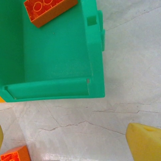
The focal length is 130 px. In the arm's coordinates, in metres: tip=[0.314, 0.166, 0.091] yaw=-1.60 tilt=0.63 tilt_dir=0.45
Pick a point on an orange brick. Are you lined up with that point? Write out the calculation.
Orange brick: pixel (48, 8)
Spot straight below the gripper: (83, 114)
Error right in the picture ~ -0.037 m
Error up in the picture ~ 0.136 m
Picture right, in the arm's axes = (cos(yaw), sin(yaw)) = (cos(-1.60), sin(-1.60)) = (-0.029, -1.000)
Picture up, in the arm's axes = (-sin(yaw), cos(yaw)) = (1.000, -0.029)
Move = error right * picture right + error up * picture up = -0.037 * (-0.029, -1.000) + 0.136 * (1.000, -0.029) = (0.137, 0.033) m
New position = tip + move = (0.314, 0.166) + (0.137, 0.033) = (0.451, 0.199) m
Distance to move = sqrt(0.137**2 + 0.033**2) = 0.141 m
Lined up (within 0.02 m)? 0.141 >= 0.02, so no
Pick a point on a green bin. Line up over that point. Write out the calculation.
Green bin: pixel (93, 50)
Spot straight below the gripper: (83, 114)
Error right in the picture ~ 0.022 m
Error up in the picture ~ 0.057 m
Picture right, in the arm's axes = (cos(yaw), sin(yaw)) = (cos(-1.60), sin(-1.60)) = (-0.029, -1.000)
Picture up, in the arm's axes = (-sin(yaw), cos(yaw)) = (1.000, -0.029)
Move = error right * picture right + error up * picture up = 0.022 * (-0.029, -1.000) + 0.057 * (1.000, -0.029) = (0.056, -0.024) m
New position = tip + move = (0.314, 0.166) + (0.056, -0.024) = (0.370, 0.142) m
Distance to move = sqrt(0.056**2 + (-0.024)**2) = 0.061 m
Already lined up (within 0.02 m)? 0.061 >= 0.02, so no
